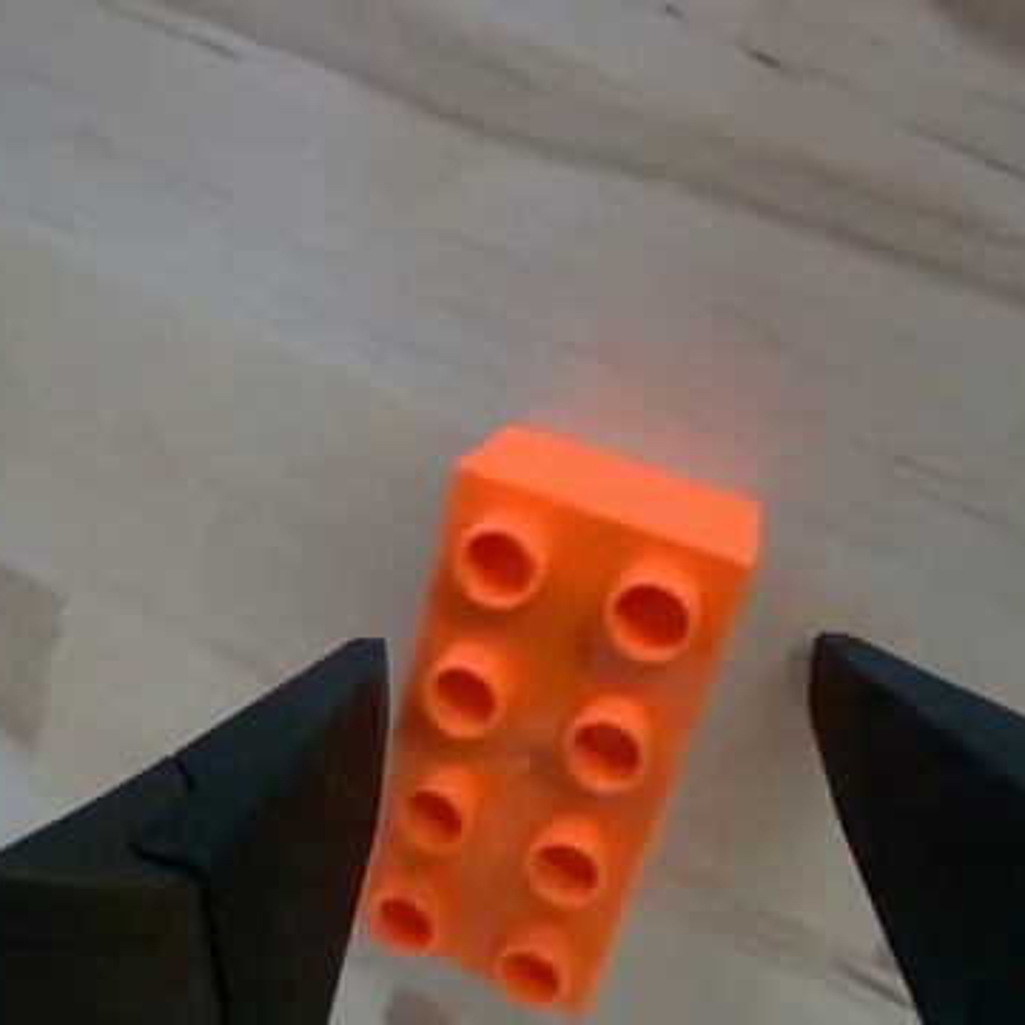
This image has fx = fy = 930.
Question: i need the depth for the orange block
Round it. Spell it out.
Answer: nine centimetres

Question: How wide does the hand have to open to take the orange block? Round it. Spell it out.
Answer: three centimetres

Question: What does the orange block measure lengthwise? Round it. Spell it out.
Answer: six centimetres

